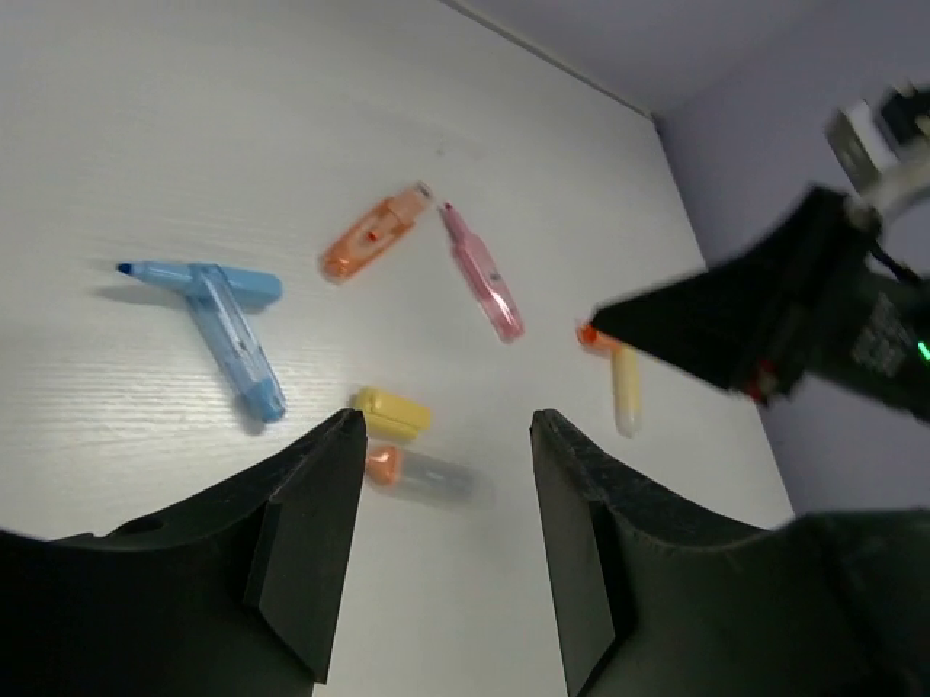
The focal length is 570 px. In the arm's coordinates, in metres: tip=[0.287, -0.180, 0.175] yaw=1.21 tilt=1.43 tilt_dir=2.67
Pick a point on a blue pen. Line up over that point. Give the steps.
Blue pen: pixel (224, 327)
Where the gripper would land: (229, 527)
Offset right in the image ≈ -0.027 m
Offset up in the image ≈ 0.090 m
Image right, in the arm's axes = (cos(yaw), sin(yaw)) = (cos(1.21), sin(1.21)) = (0.353, 0.936)
Image up, in the arm's axes = (-sin(yaw), cos(yaw)) = (-0.936, 0.353)
Move = offset right × image right + offset up × image up = -0.027 × (0.353, 0.936) + 0.090 × (-0.936, 0.353) = (-0.094, 0.006) m
New position = tip + move = (0.287, -0.180) + (-0.094, 0.006) = (0.193, -0.174) m
Distance to move = √((-0.094)² + 0.006²) = 0.094 m
Already lined up (within 0.02 m)? 0.094 ≥ 0.02, so no
